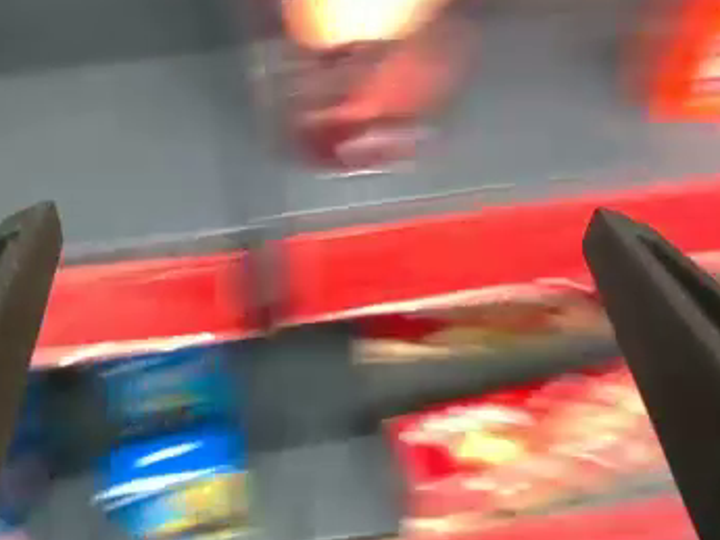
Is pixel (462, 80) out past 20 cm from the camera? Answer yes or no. Yes
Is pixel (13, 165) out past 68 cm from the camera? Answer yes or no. No
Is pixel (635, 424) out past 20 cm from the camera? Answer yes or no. Yes
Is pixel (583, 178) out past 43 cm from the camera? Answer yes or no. No
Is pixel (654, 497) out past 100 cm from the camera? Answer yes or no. No
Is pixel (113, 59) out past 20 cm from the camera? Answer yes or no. Yes
